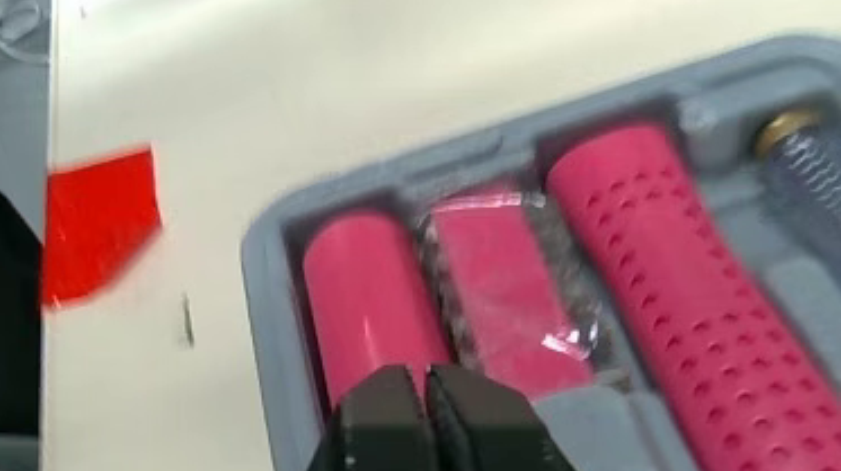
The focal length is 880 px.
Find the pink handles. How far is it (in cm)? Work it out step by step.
Location: (682, 361)
Edges: (698, 459), (829, 384)
Apparent size = √((829 - 698)² + (459 - 384)²) = 151 px
Physical size ≈ 2.1 cm
Depth = focal length · physical size / apparent size = 880 · 2.1 / 151 = 12.2 cm
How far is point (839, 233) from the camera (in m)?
0.138
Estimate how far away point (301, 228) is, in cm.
16.6
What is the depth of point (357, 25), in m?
0.218
